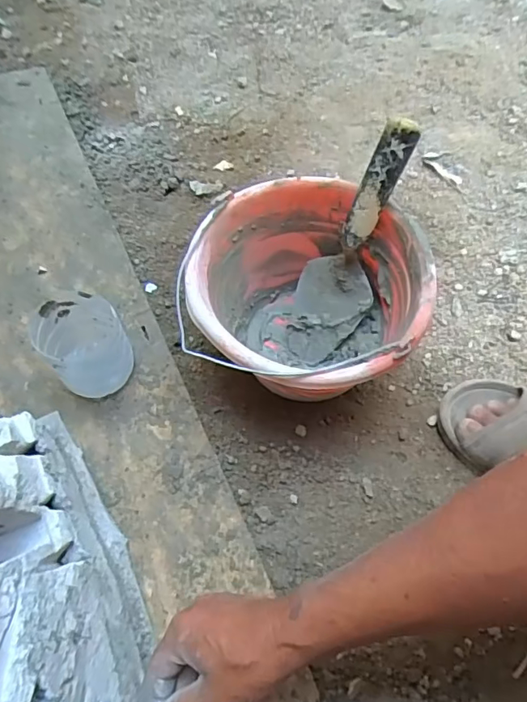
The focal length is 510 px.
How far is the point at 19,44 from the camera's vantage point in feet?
3.233

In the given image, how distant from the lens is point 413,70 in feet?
2.832

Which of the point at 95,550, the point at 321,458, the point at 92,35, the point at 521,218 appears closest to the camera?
the point at 95,550

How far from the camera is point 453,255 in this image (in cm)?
69.3

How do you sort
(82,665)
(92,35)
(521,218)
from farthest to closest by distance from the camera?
(92,35) → (521,218) → (82,665)

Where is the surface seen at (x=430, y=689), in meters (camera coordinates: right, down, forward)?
(0.153, 0.310, 0.470)

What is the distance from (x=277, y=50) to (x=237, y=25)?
0.107m

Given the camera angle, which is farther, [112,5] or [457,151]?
[112,5]

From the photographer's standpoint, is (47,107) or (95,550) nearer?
(95,550)

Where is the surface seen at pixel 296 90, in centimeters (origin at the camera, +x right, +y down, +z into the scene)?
(5.5, -43.5, 85.8)

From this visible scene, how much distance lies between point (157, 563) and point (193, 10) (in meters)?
1.010

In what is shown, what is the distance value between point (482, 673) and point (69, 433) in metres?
0.477

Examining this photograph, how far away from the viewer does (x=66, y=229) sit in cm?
71.2

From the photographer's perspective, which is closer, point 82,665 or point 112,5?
point 82,665

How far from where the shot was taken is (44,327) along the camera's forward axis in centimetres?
54.1

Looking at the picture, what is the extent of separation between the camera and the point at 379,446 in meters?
0.573

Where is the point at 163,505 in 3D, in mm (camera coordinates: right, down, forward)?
(-106, 164, 542)

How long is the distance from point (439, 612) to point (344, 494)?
0.776 feet

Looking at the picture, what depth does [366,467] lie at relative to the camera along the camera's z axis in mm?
559

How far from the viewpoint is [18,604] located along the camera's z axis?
377 millimetres

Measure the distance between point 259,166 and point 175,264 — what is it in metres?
0.206

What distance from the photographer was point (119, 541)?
0.519m

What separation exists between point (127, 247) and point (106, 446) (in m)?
0.287
